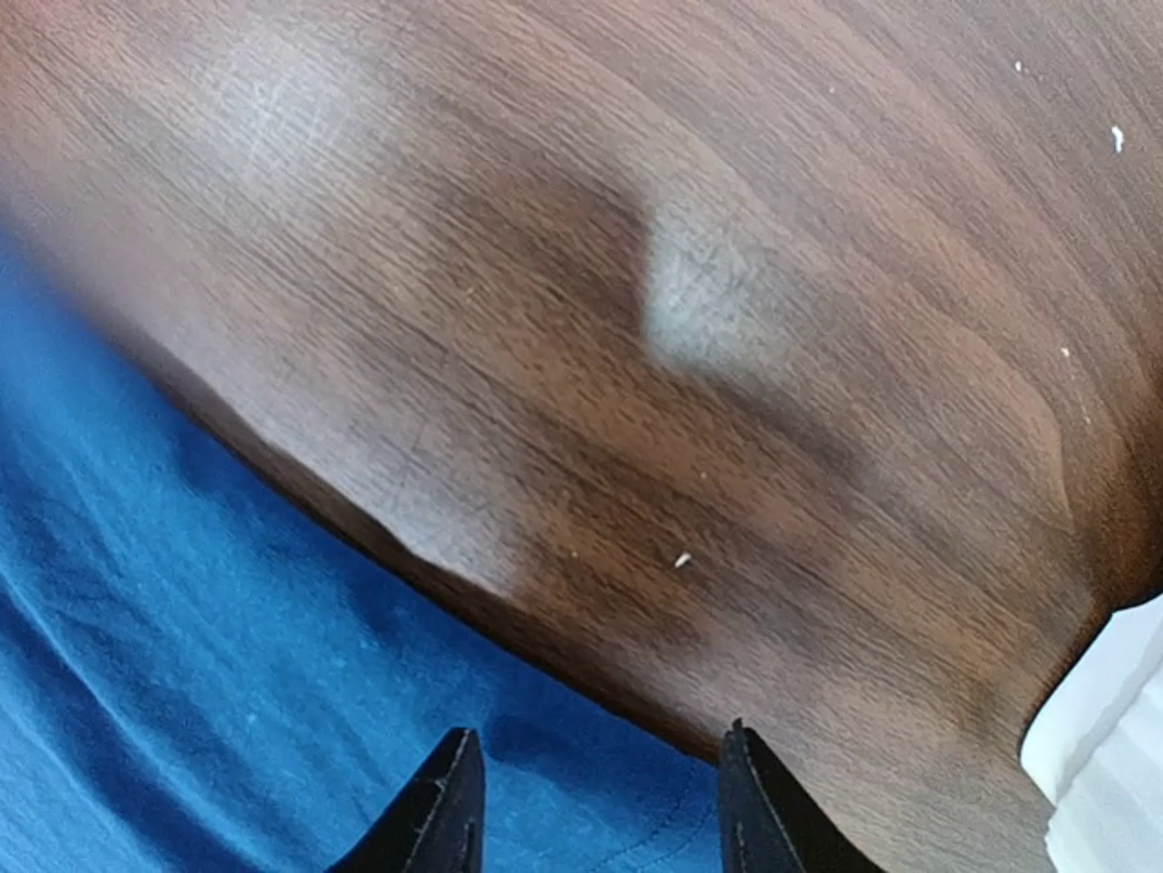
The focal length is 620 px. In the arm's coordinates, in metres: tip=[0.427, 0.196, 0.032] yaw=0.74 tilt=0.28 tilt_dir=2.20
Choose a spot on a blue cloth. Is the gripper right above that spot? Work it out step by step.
Blue cloth: pixel (224, 690)
Going straight down, the gripper lands at: (597, 710)
Error right in the image ≈ -0.079 m
Error up in the image ≈ 0.000 m
Image right, in the arm's axes = (cos(yaw), sin(yaw)) = (cos(0.74), sin(0.74)) = (0.738, 0.674)
Image up, in the arm's axes = (-sin(yaw), cos(yaw)) = (-0.674, 0.738)
Move = error right × image right + error up × image up = -0.079 × (0.738, 0.674) + 0.000 × (-0.674, 0.738) = (-0.058, -0.053) m
New position = tip + move = (0.427, 0.196) + (-0.058, -0.053) = (0.369, 0.143) m
Distance to move = √((-0.058)² + (-0.053)²) = 0.079 m
Lined up (within 0.02 m)? 0.079 ≥ 0.02, so no
